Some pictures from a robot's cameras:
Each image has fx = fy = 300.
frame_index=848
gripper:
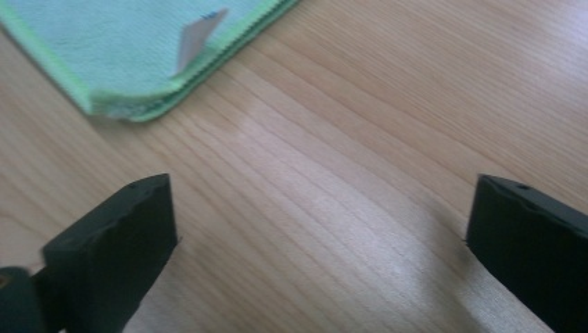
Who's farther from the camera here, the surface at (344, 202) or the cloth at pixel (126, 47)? The cloth at pixel (126, 47) is the more distant one.
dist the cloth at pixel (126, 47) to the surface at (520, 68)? approx 18.0 centimetres
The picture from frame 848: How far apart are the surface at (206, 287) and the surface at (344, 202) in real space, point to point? Close to 5.6 centimetres.
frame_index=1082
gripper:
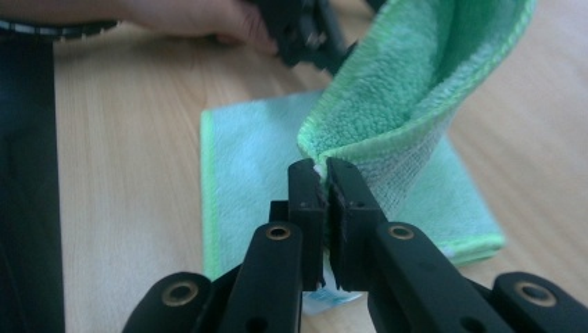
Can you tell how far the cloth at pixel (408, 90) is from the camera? Around 14.1 centimetres.
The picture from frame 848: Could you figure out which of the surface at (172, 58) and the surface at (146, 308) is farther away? The surface at (172, 58) lies farther out.
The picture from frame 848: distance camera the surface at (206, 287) I'd estimate 10.0 centimetres.
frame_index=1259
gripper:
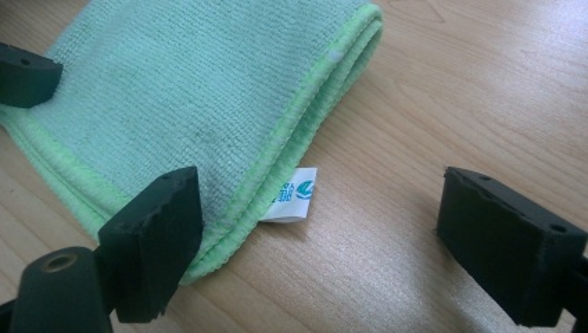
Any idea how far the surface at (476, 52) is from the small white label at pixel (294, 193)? I'd say 11.2 centimetres.
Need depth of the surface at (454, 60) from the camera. It's roughly 13.7 centimetres from the lens.
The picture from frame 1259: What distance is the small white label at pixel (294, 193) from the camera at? Depth: 10.0 centimetres.
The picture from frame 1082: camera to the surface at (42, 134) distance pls Around 21.0 centimetres.
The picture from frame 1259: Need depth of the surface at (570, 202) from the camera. 10.3 centimetres, roughly.
